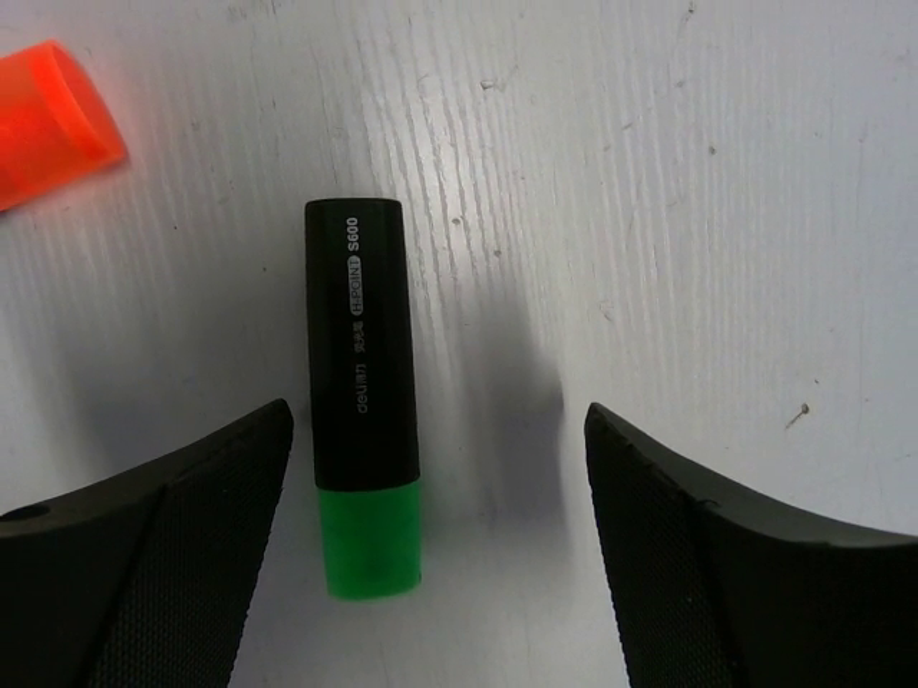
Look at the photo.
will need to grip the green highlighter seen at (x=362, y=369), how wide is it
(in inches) roughly 1.0 in
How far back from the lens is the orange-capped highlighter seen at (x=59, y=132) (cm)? Looks like 11.7 cm.
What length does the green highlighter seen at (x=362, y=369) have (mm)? Around 102 mm, longest side.
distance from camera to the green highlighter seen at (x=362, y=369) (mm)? The green highlighter seen at (x=362, y=369) sits about 140 mm away.
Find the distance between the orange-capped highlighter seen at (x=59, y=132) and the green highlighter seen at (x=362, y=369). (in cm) About 8.2 cm.
